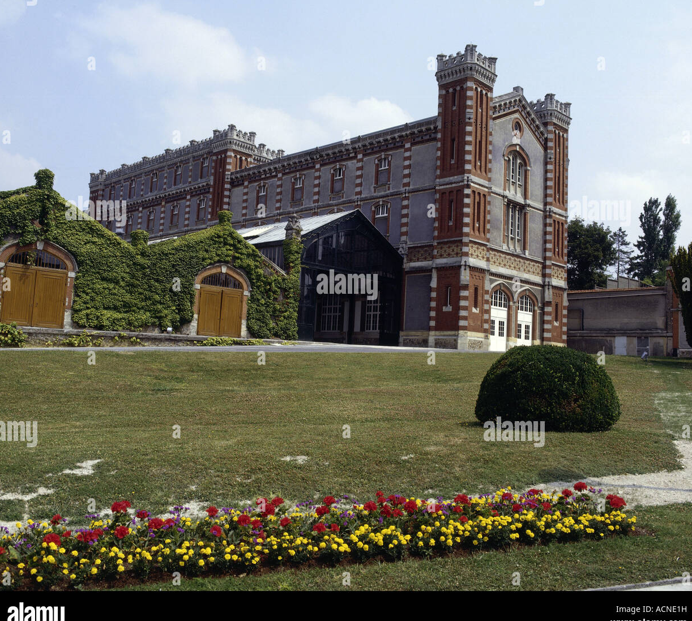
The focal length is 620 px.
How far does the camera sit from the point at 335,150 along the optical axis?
167ft

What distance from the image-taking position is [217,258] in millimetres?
32923

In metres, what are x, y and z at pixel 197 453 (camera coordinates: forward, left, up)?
(11.23, 2.69, -2.59)

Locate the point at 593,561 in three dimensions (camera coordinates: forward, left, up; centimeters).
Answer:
(742, -297, -300)

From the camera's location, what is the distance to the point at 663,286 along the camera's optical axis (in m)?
51.6

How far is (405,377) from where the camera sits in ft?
73.6

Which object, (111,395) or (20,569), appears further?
(111,395)

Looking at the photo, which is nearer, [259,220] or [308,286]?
[308,286]

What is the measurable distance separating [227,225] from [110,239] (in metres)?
6.24

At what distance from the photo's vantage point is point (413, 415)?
50.1ft

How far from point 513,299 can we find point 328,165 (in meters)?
18.9

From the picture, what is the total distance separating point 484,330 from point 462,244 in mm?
5985

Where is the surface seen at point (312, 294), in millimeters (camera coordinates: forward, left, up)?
(37693, 2045, 965)

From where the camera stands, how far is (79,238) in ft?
96.1

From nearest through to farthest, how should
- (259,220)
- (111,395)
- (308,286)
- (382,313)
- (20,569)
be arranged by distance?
(20,569)
(111,395)
(308,286)
(382,313)
(259,220)

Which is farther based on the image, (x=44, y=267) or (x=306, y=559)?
(x=44, y=267)

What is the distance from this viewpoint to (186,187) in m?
65.2

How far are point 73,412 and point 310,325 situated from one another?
73.8 feet

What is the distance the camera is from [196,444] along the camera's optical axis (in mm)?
12009

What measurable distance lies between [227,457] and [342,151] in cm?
4235

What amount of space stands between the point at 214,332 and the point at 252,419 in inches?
727

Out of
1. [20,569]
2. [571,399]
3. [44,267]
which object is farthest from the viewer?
[44,267]

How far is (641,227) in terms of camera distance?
7864cm
